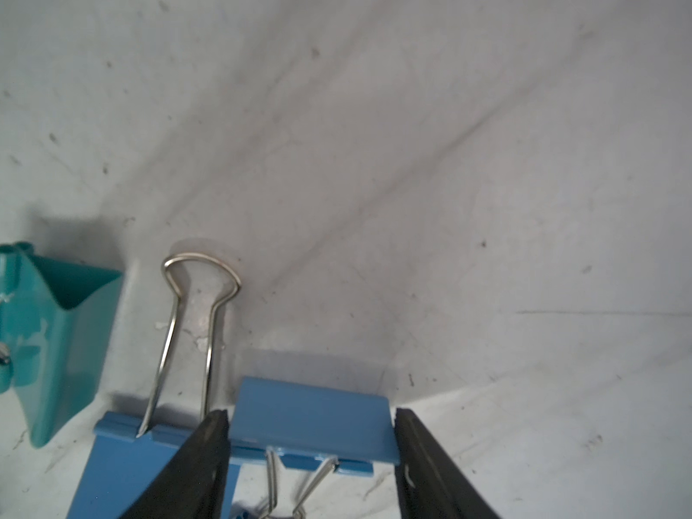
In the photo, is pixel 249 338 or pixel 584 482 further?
pixel 584 482

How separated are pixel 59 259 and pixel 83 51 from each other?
0.050m

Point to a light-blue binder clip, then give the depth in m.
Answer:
(302,404), 0.090 m

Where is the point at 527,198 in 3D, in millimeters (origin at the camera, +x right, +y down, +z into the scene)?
(45, -14, 80)

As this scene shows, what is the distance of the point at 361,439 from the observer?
86mm

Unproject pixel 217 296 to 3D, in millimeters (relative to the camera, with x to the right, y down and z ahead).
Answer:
(-37, 10, 80)

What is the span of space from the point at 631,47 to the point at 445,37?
4.0cm

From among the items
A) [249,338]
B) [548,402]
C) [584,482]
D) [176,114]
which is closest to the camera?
[176,114]

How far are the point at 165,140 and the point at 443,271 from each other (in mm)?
78

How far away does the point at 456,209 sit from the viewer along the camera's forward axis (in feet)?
0.258

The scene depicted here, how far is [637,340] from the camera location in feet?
0.336

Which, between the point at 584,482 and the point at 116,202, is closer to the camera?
the point at 116,202

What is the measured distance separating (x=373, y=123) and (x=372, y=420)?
0.079 metres

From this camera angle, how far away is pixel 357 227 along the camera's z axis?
0.077m

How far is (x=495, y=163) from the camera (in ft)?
0.248

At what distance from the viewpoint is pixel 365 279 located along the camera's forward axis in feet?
0.274

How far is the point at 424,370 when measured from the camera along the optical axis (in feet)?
0.325

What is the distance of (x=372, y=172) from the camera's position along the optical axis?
0.238 feet
